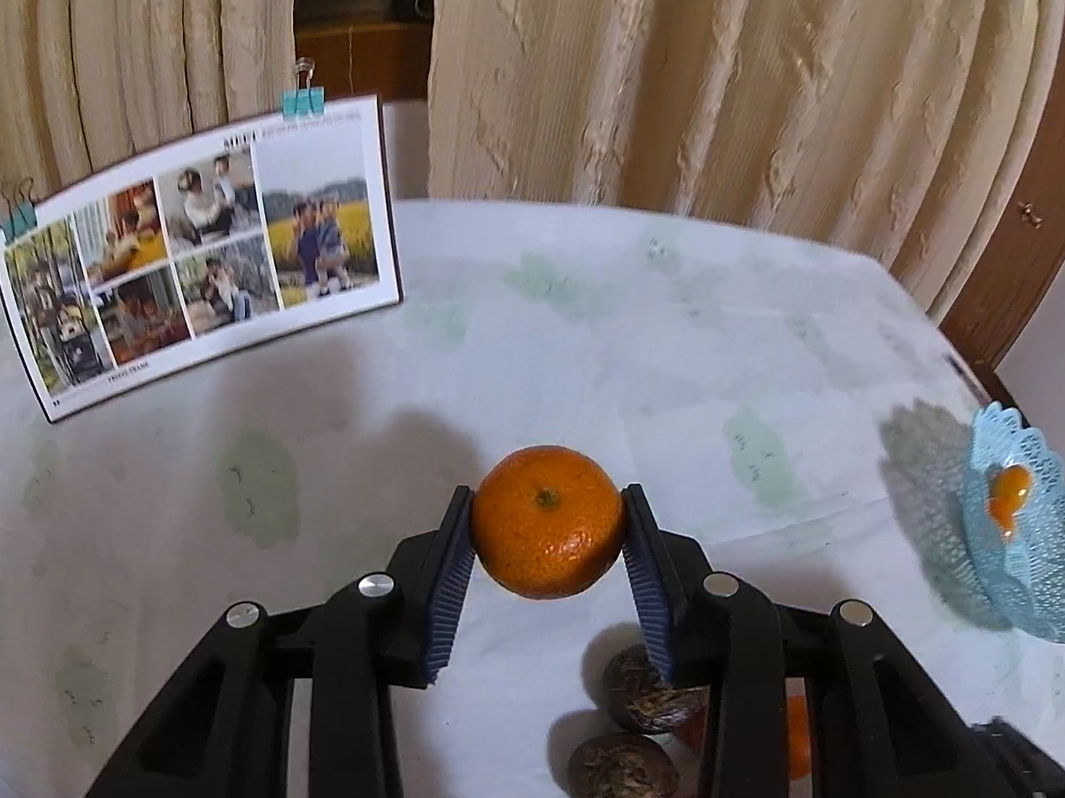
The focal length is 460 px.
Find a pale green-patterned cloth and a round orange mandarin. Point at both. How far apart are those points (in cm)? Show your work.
Pale green-patterned cloth: pixel (627, 349), depth: about 29.8 cm
Round orange mandarin: pixel (548, 522), depth: about 10.0 cm
Offset in the image plane: about 7.3 cm
Depth offset = 29.8 - 10.0 = 19.8 cm
Distance = sqrt(offset in the image plane^2 + depth offset^2) = sqrt(7.3^2 + 19.8^2) = 21.1 cm
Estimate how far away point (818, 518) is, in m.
0.224
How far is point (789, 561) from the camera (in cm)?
20.4
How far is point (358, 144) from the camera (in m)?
0.237
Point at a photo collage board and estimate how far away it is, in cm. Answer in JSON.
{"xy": [201, 276], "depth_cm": 21.6}
